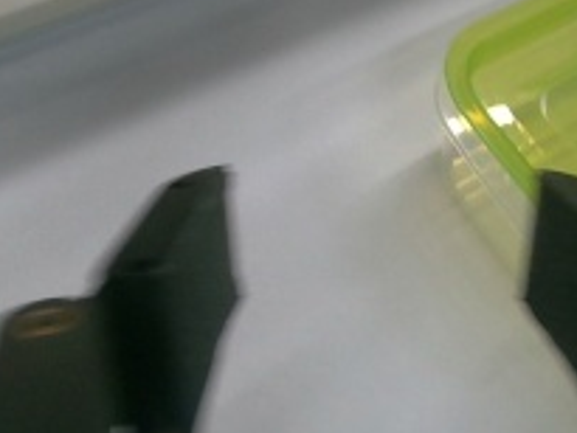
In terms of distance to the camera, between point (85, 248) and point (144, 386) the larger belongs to point (85, 248).
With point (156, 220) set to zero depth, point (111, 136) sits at 11 centimetres.
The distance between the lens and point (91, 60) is 21 centimetres.
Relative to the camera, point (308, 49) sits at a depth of 22 centimetres.
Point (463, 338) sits 18 centimetres from the camera.
